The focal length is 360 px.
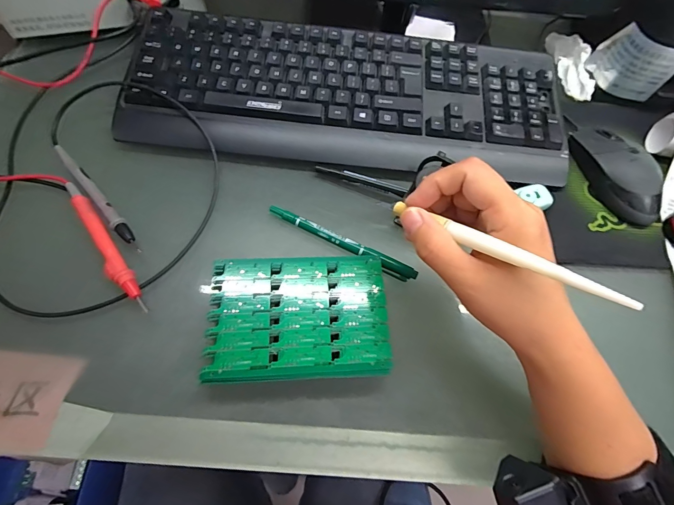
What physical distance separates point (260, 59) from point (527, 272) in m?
0.318

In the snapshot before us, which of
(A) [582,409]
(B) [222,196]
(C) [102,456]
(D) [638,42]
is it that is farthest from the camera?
(D) [638,42]

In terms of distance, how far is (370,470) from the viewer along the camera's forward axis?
0.815ft

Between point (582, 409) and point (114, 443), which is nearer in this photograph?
point (582, 409)

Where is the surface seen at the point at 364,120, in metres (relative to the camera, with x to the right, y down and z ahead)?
(0.026, -0.127, 0.343)

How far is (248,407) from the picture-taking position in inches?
10.16

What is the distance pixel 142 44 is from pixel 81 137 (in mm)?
115

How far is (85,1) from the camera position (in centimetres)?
37.4

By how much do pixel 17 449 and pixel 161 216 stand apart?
0.618ft

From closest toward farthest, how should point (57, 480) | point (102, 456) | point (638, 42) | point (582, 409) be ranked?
point (582, 409), point (102, 456), point (638, 42), point (57, 480)

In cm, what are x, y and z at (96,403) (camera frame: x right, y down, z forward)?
(-17.0, 10.7, 25.4)

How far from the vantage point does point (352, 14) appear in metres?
0.468

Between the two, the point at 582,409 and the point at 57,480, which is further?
the point at 57,480

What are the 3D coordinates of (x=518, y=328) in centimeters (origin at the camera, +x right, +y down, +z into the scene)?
(10.2, 4.3, 20.2)

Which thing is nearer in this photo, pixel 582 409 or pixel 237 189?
pixel 582 409

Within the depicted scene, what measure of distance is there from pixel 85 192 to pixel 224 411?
0.218 metres

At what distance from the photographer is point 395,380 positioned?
0.278m

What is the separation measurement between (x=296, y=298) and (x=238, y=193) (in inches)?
4.80

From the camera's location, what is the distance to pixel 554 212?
0.345m

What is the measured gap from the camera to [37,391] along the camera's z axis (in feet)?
0.831

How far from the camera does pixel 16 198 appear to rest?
30.6 cm

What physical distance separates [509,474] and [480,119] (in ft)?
0.983

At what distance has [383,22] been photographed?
0.470 meters
